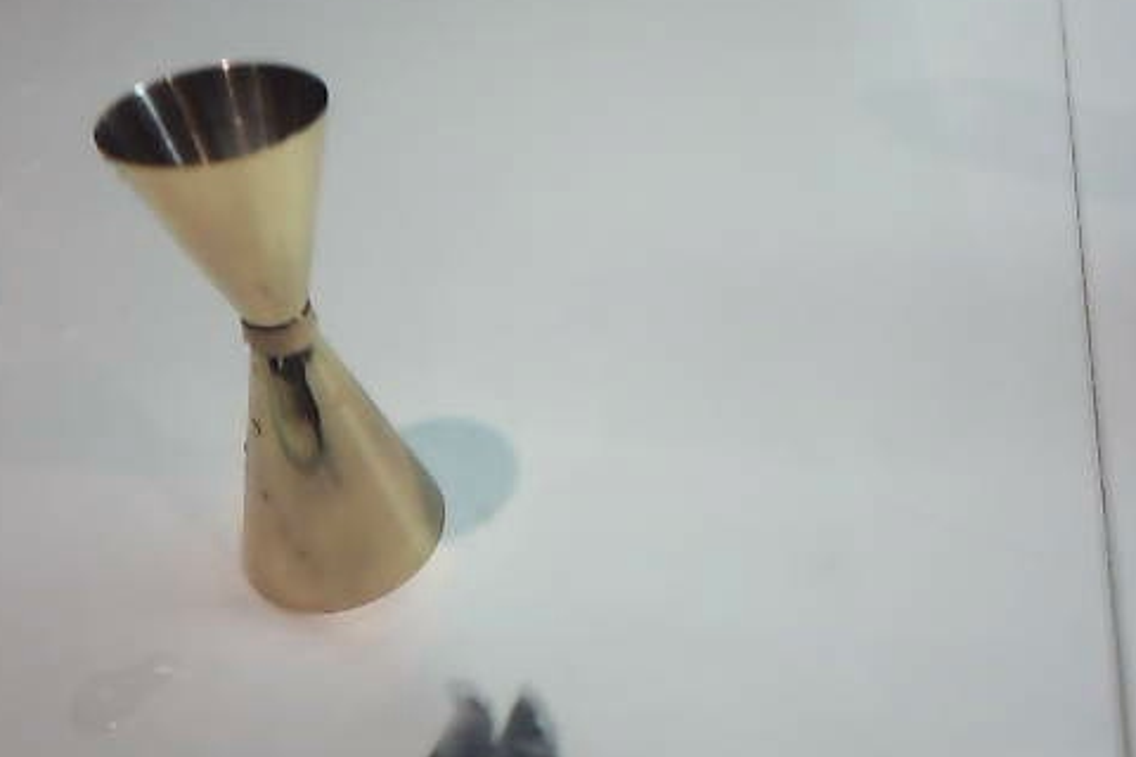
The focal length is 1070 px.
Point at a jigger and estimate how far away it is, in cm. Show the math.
Pixel: (313, 422)
Opposite edges: (195, 70), (379, 595)
Size in the image = √((379 − 195)² + (595 − 70)²) = 556 px
Physical size ≈ 12.9 cm
Distance = focal length × physical size ÷ size in the image = 1070 × 12.9 ÷ 556 = 24.8 cm
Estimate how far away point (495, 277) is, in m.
0.363
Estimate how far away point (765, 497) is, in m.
0.279
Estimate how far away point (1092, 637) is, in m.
0.241
